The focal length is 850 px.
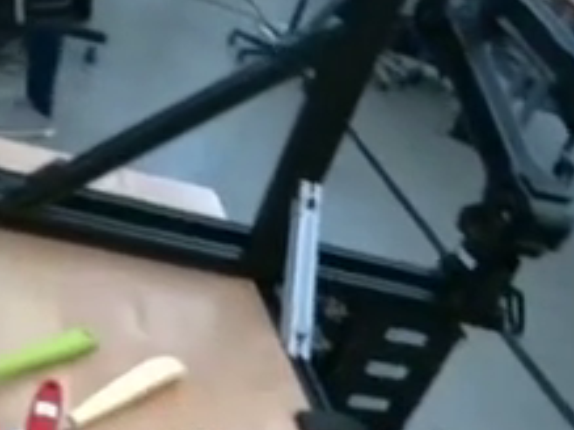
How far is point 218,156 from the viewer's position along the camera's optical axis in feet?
11.489

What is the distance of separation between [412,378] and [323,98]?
0.327 meters

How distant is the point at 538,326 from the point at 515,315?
2.551 m

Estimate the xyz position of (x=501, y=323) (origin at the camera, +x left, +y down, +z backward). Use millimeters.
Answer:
(-225, 116, -900)

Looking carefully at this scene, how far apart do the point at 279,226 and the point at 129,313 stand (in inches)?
6.80

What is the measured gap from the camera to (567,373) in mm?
3029

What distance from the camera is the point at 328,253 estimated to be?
2.812ft

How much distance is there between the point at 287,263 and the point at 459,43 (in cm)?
33.3

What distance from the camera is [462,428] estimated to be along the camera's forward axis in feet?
7.920

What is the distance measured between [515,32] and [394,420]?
412 mm

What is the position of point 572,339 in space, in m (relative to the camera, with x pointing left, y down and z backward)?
(-1.106, 0.488, -3.324)

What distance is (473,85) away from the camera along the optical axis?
35.50 inches

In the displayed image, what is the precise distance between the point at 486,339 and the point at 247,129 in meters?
1.504

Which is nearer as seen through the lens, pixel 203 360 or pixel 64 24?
pixel 64 24

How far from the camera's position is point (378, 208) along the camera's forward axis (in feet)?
12.834

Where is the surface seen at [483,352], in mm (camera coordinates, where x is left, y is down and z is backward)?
(-672, 476, -2921)

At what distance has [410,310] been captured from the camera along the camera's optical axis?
0.849 metres

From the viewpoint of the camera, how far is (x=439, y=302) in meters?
0.862

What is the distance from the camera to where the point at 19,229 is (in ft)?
2.281
